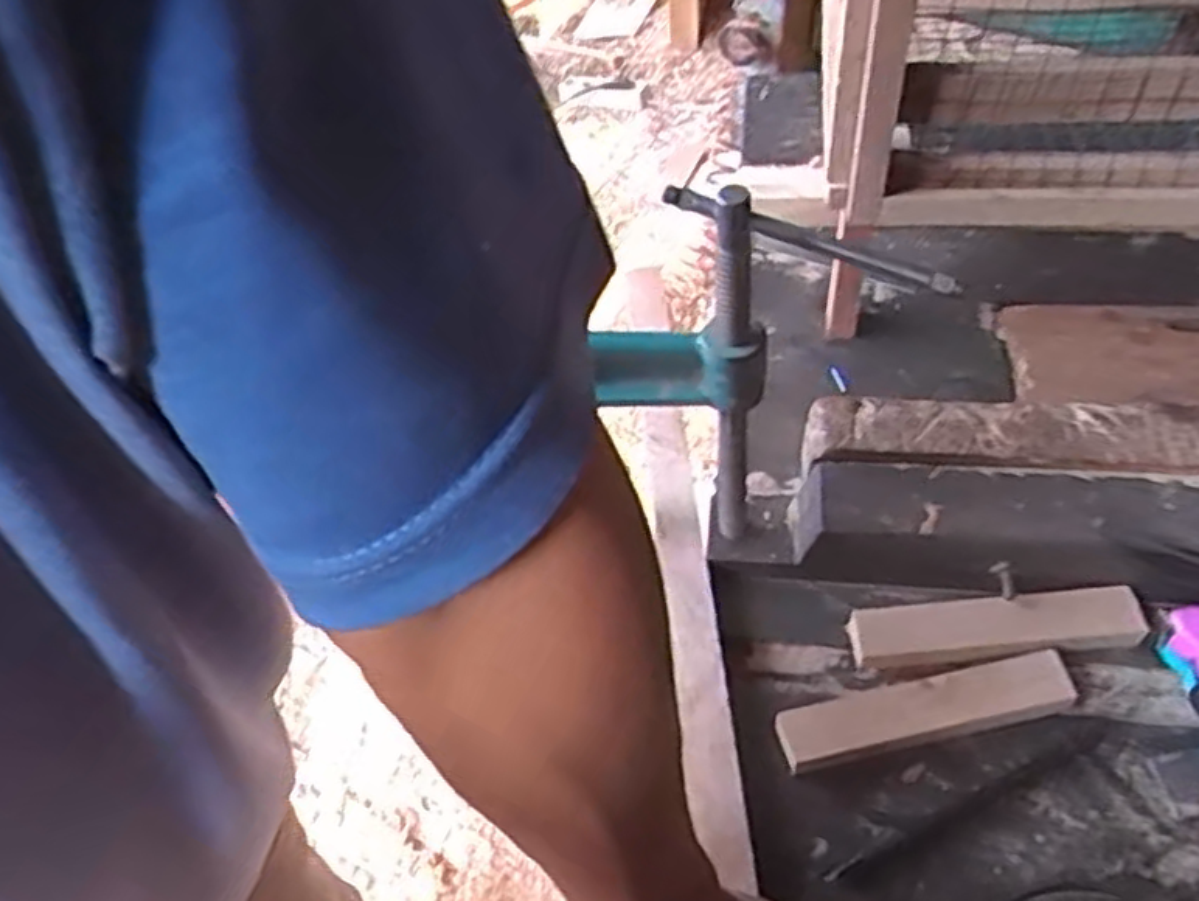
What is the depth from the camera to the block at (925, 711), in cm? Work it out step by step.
Opposite edges: (780, 743), (1071, 676)
Physical span across the line of sight ≈ 13.7 cm
Span in pixels = √((1071 − 780)² + (743 − 676)²) = 299 px
Focal length ≈ 960 px
Distance from the camera = focal length × physical span ÷ span in pixels = 960 × 13.7 ÷ 299 = 44.0 cm
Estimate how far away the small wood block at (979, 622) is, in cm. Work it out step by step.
Opposite edges: (849, 641), (1144, 615)
Physical span across the line of sight ≈ 14.1 cm
Span in pixels = √((1144 − 849)² + (641 − 615)²) = 296 px
Distance from the camera = focal length × physical span ÷ span in pixels = 960 × 14.1 ÷ 296 = 45.7 cm
